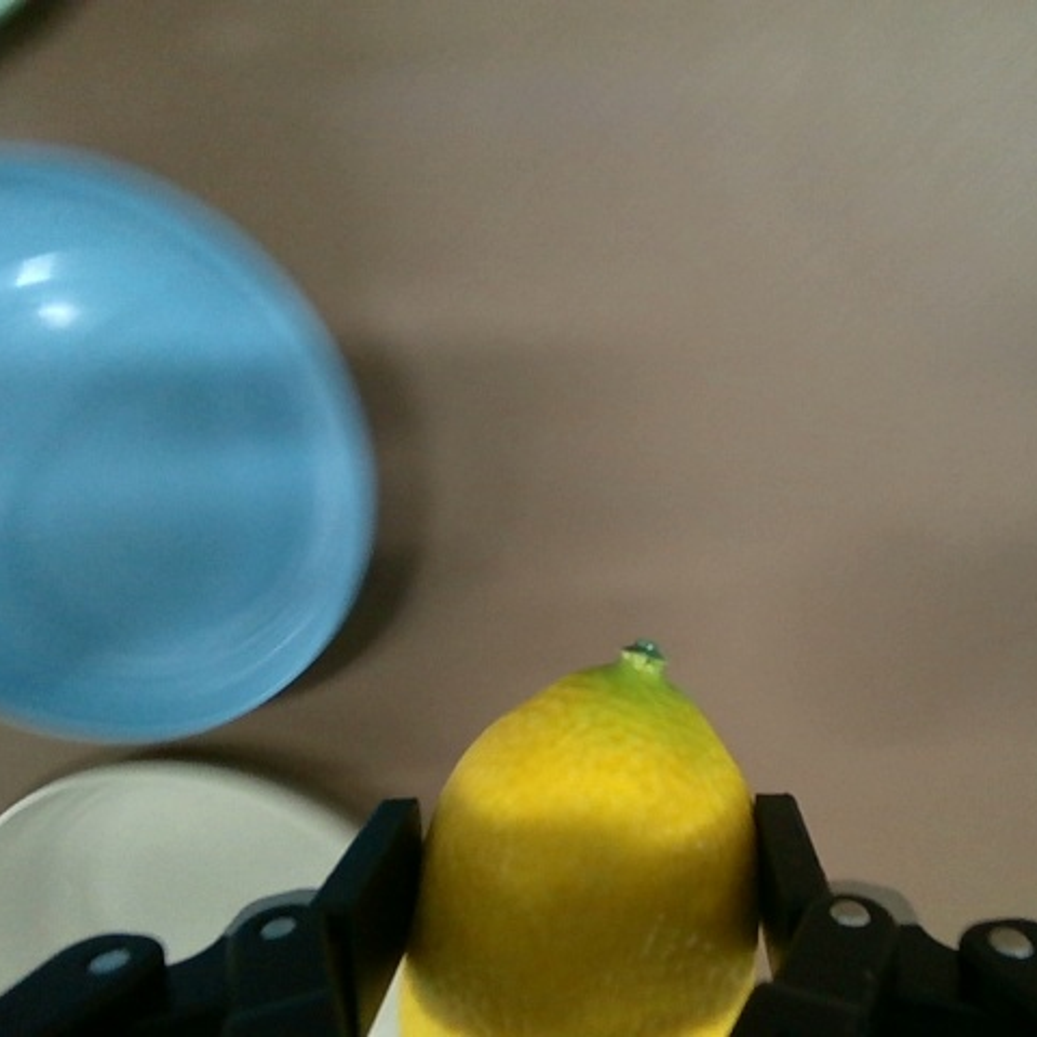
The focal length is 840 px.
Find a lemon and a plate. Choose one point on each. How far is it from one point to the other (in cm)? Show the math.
Lemon: at (586, 906), depth ≈ 12.3 cm
Plate: at (158, 463), depth ≈ 28.8 cm
Difference in the image plane ≈ 17.7 cm
Depth difference = 28.8 − 12.3 = 16.5 cm
Straight-line distance = √(difference in the image plane² + depth difference²) = √(17.7² + 16.5²) = 24.2 cm
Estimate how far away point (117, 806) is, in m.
0.33
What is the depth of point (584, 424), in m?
0.29
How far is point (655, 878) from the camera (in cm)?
12.6
